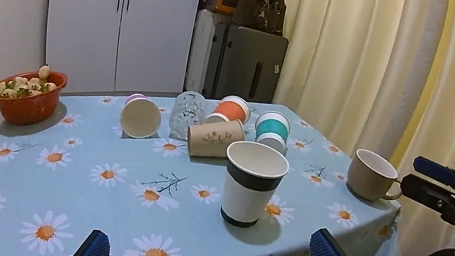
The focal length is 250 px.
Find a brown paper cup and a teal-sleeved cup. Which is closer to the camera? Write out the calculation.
Brown paper cup: at (208, 138), depth ~ 40.6 cm
Teal-sleeved cup: at (272, 126), depth ~ 46.4 cm
Comparison: 40.6 < 46.4
Answer: brown paper cup
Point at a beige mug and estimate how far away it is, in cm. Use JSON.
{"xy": [371, 173], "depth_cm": 38.7}
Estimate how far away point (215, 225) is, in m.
0.311
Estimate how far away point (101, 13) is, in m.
1.294
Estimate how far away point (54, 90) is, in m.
0.401
